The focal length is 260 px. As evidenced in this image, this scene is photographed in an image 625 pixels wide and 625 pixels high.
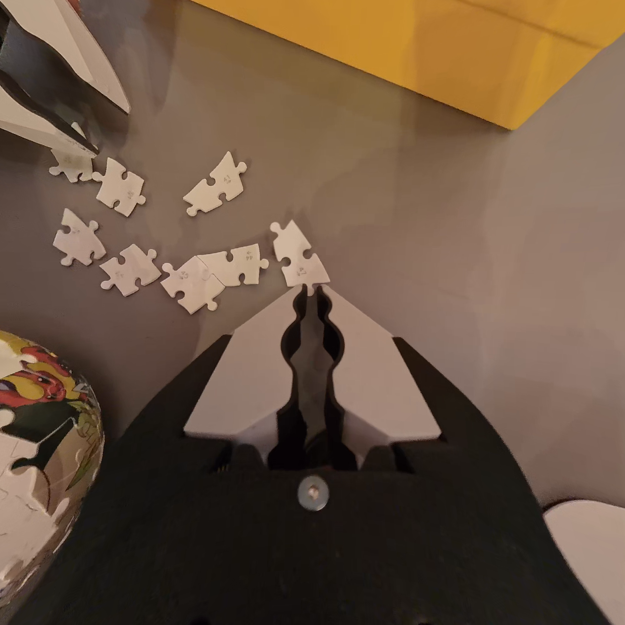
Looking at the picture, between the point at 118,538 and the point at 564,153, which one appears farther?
the point at 564,153

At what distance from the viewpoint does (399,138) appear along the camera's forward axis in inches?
6.13

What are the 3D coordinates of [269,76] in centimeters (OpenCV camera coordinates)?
(-2.7, -14.9, 16.6)

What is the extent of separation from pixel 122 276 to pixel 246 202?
0.301 ft

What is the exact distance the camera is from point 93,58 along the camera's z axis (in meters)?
0.134

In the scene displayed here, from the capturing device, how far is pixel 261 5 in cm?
15.0

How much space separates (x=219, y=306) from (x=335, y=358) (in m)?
0.089

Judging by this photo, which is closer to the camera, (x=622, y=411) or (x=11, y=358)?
(x=11, y=358)

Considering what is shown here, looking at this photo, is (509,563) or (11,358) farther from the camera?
(11,358)

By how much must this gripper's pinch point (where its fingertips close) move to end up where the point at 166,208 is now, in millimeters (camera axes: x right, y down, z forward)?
(-94, -52, 15)

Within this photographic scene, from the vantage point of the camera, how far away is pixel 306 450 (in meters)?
0.150

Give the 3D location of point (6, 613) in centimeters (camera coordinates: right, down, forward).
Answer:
(-18.8, 18.5, 16.2)

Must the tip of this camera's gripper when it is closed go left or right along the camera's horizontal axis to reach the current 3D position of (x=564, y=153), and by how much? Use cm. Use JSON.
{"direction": "right", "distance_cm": 14.0}

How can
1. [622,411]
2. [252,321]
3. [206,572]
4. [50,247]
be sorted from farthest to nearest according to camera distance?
[50,247], [622,411], [252,321], [206,572]

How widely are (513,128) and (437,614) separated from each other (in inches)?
8.10

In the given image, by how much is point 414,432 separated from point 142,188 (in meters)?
0.203

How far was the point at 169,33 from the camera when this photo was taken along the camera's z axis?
0.174 m

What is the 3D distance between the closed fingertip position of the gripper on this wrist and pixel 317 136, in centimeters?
9.3

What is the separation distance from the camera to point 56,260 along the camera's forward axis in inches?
6.78

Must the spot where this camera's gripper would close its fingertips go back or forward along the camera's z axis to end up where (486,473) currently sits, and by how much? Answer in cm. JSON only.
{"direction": "back", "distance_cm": 9.6}

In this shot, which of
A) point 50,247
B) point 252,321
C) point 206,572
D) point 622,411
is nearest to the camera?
point 206,572

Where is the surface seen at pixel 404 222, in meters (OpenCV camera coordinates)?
(0.054, -0.052, 0.153)

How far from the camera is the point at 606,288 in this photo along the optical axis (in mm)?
140

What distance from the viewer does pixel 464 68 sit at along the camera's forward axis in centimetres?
12.9

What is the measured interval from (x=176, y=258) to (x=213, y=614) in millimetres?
166

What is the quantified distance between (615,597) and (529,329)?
5.28 inches

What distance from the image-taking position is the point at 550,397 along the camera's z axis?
0.458 feet
